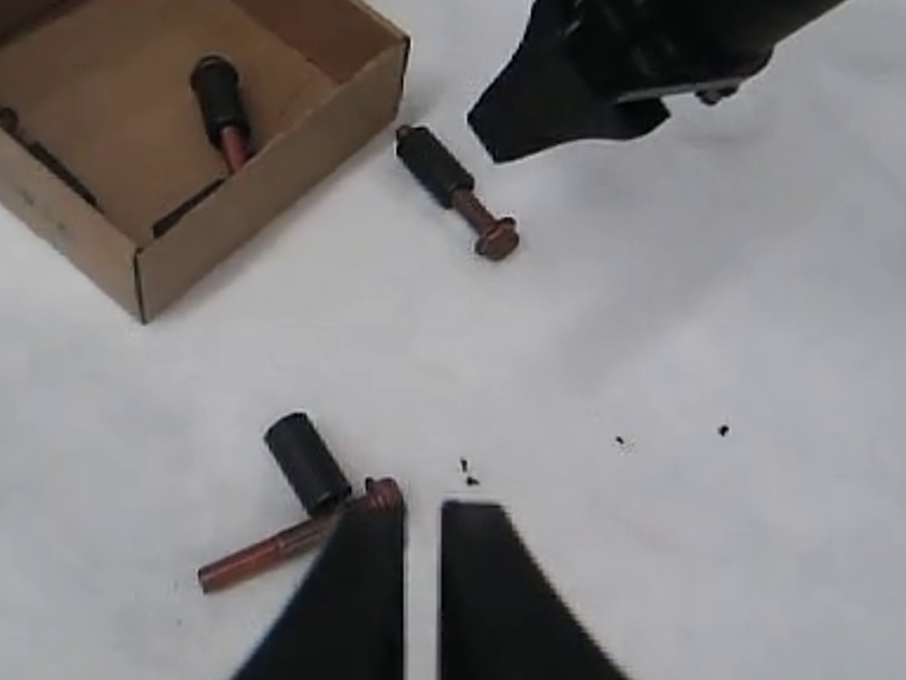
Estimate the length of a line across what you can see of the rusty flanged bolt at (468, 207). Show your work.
Physical size ~ 7.1 cm
Endpoints: (398, 130), (510, 254)
Size in the image = sqrt((510 - 398)**2 + (254 - 130)**2) = 167 px
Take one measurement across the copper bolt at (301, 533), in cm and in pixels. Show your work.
Physical size ~ 7.3 cm
Endpoints: (200, 580), (400, 489)
Size in the image = sqrt((400 - 200)**2 + (580 - 489)**2) = 220 px
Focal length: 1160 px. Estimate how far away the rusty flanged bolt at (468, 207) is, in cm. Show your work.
Depth = focal length * physical size / size in the image = 1160 * 7.1 / 167 = 49.3 cm
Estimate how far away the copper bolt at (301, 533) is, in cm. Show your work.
Depth = focal length * physical size / size in the image = 1160 * 7.3 / 220 = 38.5 cm
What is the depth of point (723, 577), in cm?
41.2
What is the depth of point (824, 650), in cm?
40.3
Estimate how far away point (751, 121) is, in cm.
52.6
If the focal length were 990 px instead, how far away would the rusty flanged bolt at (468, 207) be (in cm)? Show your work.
Depth = focal length * physical size / size in the image = 990 * 7.1 / 167 = 42.1 cm
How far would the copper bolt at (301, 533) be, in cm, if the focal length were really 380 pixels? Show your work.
Depth = focal length * physical size / size in the image = 380 * 7.3 / 220 = 12.6 cm
